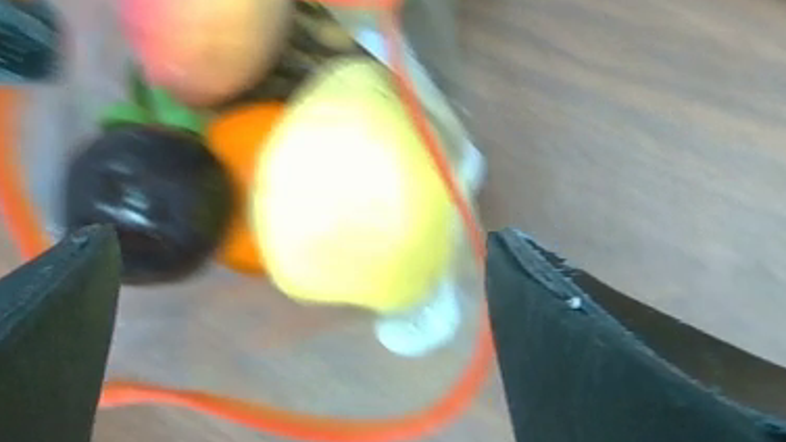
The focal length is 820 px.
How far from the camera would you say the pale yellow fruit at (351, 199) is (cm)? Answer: 26.3 cm.
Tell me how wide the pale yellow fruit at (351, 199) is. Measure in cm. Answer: 6.5 cm.
